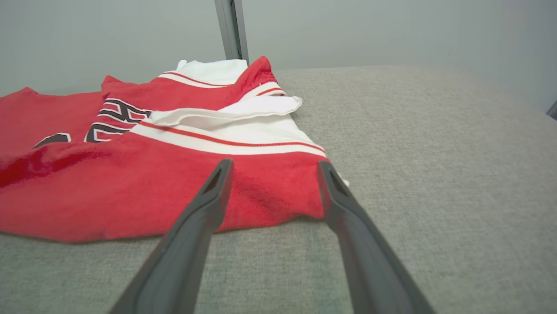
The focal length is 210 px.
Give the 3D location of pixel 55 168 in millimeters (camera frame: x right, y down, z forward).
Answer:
(-165, 10, 151)

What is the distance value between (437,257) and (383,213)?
0.035 meters

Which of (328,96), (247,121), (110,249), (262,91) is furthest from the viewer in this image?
(328,96)

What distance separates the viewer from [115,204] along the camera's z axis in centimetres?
12.8

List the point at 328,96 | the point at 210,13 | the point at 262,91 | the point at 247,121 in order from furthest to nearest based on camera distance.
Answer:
the point at 210,13
the point at 328,96
the point at 262,91
the point at 247,121

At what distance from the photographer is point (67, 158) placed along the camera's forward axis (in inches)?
5.96

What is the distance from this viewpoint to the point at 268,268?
11.5 cm

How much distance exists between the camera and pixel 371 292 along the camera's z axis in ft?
0.183

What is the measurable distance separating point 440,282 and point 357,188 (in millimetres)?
67

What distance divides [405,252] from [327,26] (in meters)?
0.570

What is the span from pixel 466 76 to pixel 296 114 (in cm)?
26.6

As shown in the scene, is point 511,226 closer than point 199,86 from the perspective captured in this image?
Yes

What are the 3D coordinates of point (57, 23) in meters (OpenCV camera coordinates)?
(-0.589, -0.351, 0.529)

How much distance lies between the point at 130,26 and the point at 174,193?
2.053 ft

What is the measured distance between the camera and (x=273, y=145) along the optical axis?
0.158m

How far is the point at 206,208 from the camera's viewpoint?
78 millimetres

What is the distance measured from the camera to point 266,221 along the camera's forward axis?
131 millimetres

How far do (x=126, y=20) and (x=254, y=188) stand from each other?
0.657 meters

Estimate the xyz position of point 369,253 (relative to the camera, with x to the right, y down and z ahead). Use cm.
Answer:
(2.8, 3.0, 6.4)

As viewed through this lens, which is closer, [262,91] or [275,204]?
[275,204]

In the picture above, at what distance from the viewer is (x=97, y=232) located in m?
0.123

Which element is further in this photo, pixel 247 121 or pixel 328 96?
pixel 328 96

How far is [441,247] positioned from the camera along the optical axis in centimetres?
11.9
